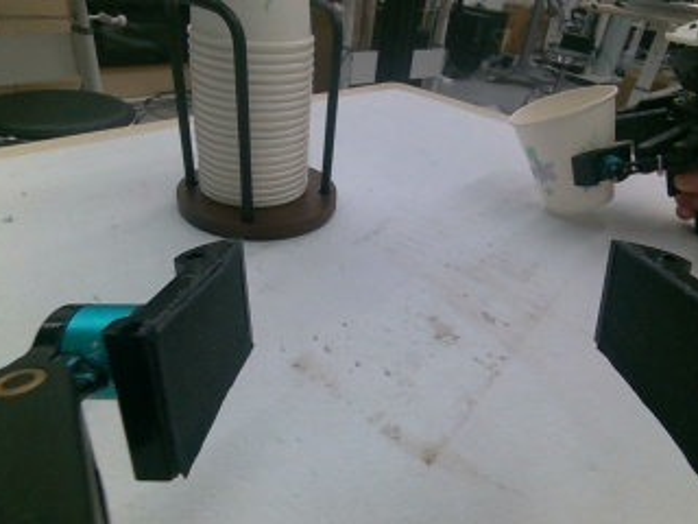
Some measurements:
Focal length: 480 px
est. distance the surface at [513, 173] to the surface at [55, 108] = 104 cm
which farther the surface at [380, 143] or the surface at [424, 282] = the surface at [380, 143]
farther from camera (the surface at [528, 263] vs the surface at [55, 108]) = the surface at [55, 108]
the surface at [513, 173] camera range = 45 cm
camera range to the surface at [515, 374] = 22 cm
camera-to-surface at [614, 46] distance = 385 cm
